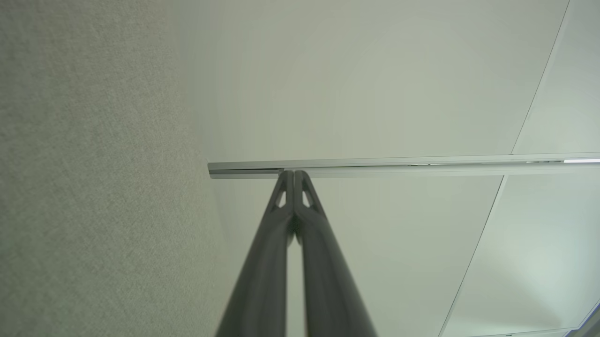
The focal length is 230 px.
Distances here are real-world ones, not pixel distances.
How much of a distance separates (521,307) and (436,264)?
448mm

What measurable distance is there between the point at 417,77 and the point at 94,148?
0.618 m

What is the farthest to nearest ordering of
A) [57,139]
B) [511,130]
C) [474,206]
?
[474,206] → [511,130] → [57,139]

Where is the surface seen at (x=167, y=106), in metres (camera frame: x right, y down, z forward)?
(-0.160, -0.068, 0.278)

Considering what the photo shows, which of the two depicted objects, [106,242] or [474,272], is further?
[474,272]

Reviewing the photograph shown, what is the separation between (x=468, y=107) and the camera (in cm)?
58.0

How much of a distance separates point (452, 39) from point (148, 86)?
617 millimetres

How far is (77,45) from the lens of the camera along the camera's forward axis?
159 millimetres

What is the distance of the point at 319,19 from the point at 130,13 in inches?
15.65

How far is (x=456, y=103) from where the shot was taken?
0.577 metres

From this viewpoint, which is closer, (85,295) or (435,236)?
(85,295)

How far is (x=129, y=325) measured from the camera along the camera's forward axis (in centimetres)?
19.9

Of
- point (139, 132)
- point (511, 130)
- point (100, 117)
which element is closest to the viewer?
point (100, 117)

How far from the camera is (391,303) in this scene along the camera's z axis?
867mm

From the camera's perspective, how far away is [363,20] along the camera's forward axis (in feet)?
1.665

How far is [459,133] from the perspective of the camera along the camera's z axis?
0.613 metres

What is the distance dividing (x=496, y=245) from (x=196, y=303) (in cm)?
93.4

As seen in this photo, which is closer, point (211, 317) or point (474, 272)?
point (211, 317)

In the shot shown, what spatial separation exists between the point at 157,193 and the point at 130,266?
2.97 inches

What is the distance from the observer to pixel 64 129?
0.490 ft

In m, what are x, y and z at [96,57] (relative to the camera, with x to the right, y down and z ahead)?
(-0.161, -0.083, 0.176)

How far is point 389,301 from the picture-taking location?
0.864 metres

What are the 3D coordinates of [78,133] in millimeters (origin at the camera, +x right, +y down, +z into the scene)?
(-158, -21, 160)
